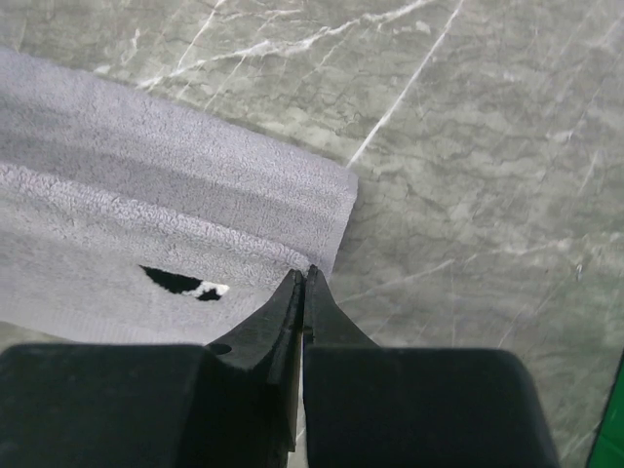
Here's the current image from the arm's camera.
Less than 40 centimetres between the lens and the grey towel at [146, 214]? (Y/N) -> Y
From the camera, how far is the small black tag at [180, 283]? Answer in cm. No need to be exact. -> 20 centimetres
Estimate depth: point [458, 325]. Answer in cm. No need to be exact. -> 23 centimetres
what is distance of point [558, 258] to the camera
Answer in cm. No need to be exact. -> 24 centimetres
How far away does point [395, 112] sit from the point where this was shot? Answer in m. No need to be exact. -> 0.22 metres
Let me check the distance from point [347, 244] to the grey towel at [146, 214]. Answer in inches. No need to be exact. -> 4 inches
